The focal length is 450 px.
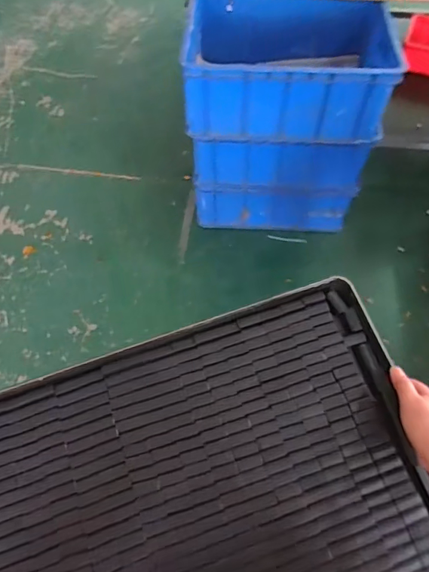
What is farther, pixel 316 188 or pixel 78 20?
pixel 78 20

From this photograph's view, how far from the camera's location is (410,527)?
53.8 cm

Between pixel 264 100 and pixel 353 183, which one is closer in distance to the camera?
pixel 264 100

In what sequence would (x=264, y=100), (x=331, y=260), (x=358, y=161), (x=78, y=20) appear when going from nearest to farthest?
1. (x=264, y=100)
2. (x=358, y=161)
3. (x=331, y=260)
4. (x=78, y=20)

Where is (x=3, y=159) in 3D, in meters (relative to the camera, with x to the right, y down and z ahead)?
(-0.932, -0.560, 1.961)

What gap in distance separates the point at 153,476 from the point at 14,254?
140.3 centimetres

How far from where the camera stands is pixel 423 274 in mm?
1620

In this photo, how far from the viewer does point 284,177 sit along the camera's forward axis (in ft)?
5.029

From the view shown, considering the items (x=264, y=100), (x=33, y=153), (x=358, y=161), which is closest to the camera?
(x=264, y=100)

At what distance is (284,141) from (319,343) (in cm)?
94.1

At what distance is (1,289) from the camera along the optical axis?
1.626 m

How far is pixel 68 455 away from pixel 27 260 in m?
1.309

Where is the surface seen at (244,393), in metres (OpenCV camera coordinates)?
(0.038, 0.137, 0.575)

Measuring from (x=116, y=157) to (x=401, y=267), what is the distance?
121.5 cm

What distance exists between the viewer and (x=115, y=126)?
76.27 inches

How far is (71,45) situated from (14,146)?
2.864 ft

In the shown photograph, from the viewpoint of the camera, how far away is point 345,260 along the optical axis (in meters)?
1.625

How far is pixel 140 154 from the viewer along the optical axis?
190.0 cm

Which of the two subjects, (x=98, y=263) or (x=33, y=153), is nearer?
(x=98, y=263)

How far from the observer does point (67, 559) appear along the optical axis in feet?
1.649

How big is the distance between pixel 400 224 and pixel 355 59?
2.127ft

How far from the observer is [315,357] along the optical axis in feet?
1.958

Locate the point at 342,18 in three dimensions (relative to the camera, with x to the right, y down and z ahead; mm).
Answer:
(397, -834, 1400)
